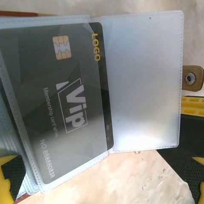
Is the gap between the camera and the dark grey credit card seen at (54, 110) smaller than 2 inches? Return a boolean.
false
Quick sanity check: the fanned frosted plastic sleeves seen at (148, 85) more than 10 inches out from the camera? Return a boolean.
false
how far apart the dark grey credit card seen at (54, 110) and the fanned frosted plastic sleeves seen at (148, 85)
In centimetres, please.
~6.3 centimetres
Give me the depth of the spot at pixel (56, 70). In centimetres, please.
~8.5 centimetres
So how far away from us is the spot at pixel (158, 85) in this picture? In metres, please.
~0.113 metres
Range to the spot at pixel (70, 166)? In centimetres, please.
~10.2 centimetres
